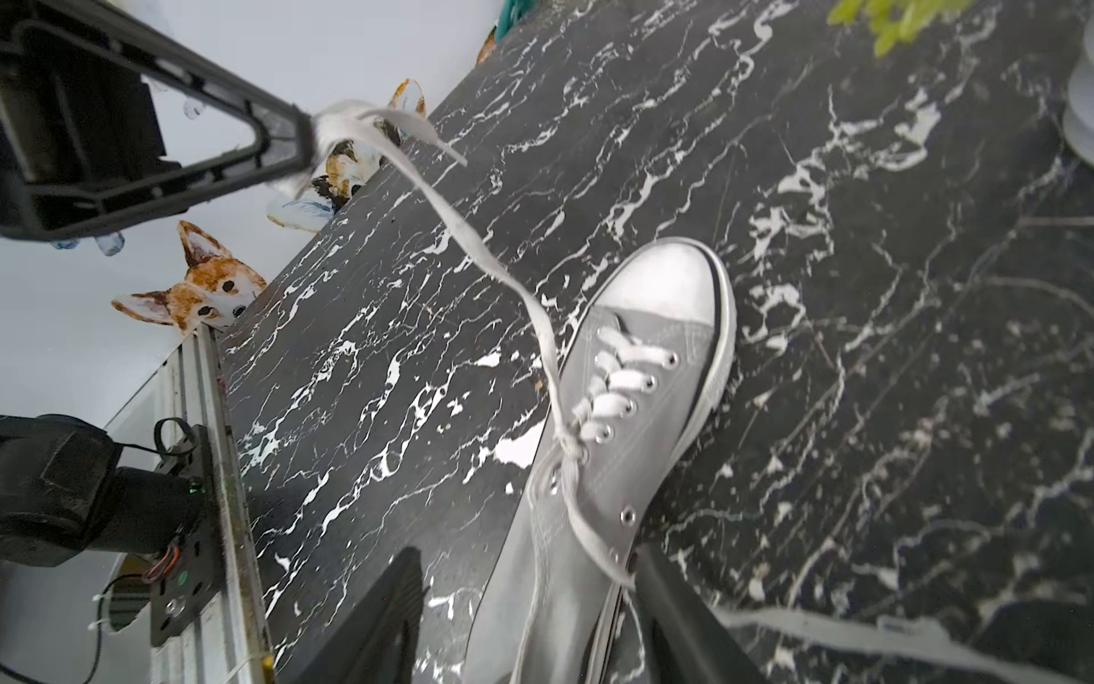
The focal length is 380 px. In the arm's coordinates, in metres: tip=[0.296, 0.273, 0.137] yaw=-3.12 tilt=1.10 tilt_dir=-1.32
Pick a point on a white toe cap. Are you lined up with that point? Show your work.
White toe cap: pixel (662, 281)
Where the gripper would land if lowered straight down: (643, 593)
Error right in the image ≈ 0.040 m
Error up in the image ≈ 0.137 m
Image right, in the arm's axes = (cos(yaw), sin(yaw)) = (cos(-3.12), sin(-3.12)) = (-1.000, -0.022)
Image up, in the arm's axes = (-sin(yaw), cos(yaw)) = (0.022, -1.000)
Move = error right × image right + error up × image up = 0.040 × (-1.000, -0.022) + 0.137 × (0.022, -1.000) = (-0.037, -0.138) m
New position = tip + move = (0.296, 0.273) + (-0.037, -0.138) = (0.259, 0.135) m
Length of the move = √((-0.037)² + (-0.138)²) = 0.143 m
Lined up (within 0.02 m)? 0.143 ≥ 0.02, so no
